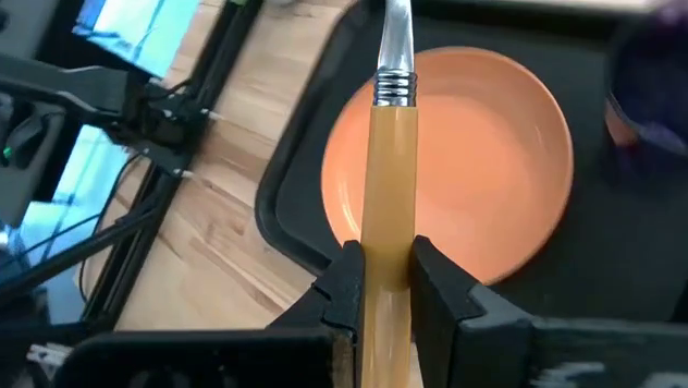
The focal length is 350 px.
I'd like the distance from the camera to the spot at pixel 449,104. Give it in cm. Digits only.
38.7
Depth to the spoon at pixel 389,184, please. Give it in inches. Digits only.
3.9
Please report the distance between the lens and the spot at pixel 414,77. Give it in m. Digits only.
0.097
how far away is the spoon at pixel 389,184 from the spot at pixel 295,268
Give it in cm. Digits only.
37.3
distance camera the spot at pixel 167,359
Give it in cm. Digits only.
3.5
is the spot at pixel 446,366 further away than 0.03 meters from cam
yes
